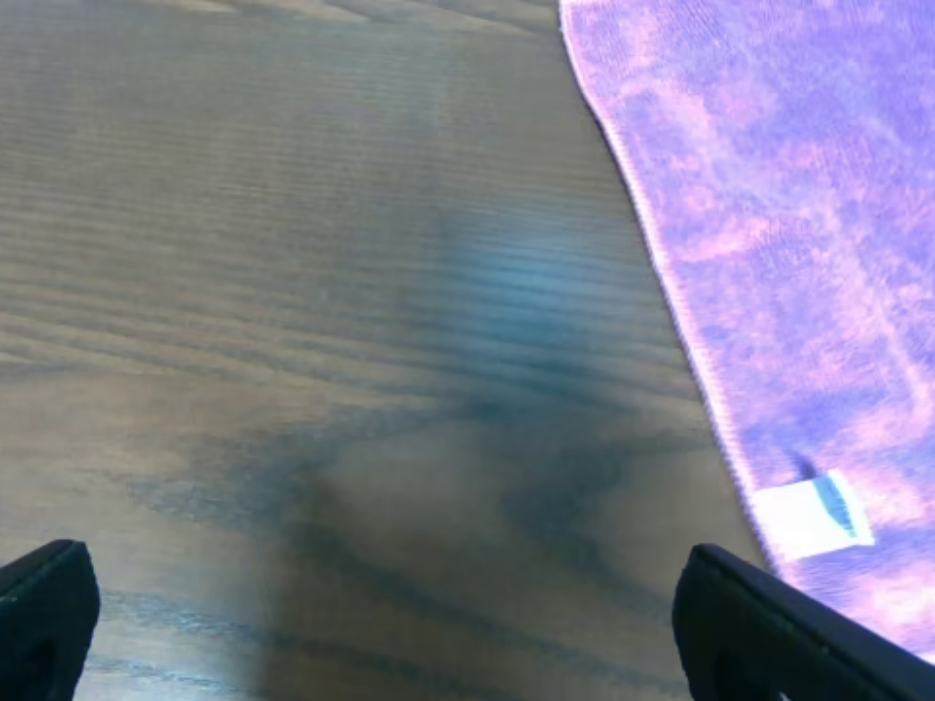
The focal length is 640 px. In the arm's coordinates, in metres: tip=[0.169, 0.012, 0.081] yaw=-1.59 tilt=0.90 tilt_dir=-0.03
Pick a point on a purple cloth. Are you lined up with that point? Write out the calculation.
Purple cloth: at (797, 115)
Where the gripper would land, going straight down: (370, 610)
Error right in the image: about 0.181 m
Error up in the image: about 0.198 m
Image right, in the arm's axes = (cos(yaw), sin(yaw)) = (cos(-1.59), sin(-1.59)) = (-0.019, -1.000)
Image up, in the arm's axes = (-sin(yaw), cos(yaw)) = (1.000, -0.019)
Move = error right * image right + error up * image up = 0.181 * (-0.019, -1.000) + 0.198 * (1.000, -0.019) = (0.195, -0.185) m
New position = tip + move = (0.169, 0.012) + (0.195, -0.185) = (0.364, -0.173) m
Distance to move = sqrt(0.195^2 + (-0.185)^2) = 0.269 m
Lined up (within 0.02 m)? 0.269 >= 0.02, so no
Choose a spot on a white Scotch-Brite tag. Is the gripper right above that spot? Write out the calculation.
White Scotch-Brite tag: at (811, 513)
Where the gripper would land, going straight down: (370, 610)
Error right in the image: about 0.137 m
Error up in the image: about 0.029 m
Image right, in the arm's axes = (cos(yaw), sin(yaw)) = (cos(-1.59), sin(-1.59)) = (-0.019, -1.000)
Image up, in the arm's axes = (-sin(yaw), cos(yaw)) = (1.000, -0.019)
Move = error right * image right + error up * image up = 0.137 * (-0.019, -1.000) + 0.029 * (1.000, -0.019) = (0.026, -0.138) m
New position = tip + move = (0.169, 0.012) + (0.026, -0.138) = (0.195, -0.126) m
Distance to move = sqrt(0.026^2 + (-0.138)^2) = 0.140 m
Lined up (within 0.02 m)? 0.140 >= 0.02, so no
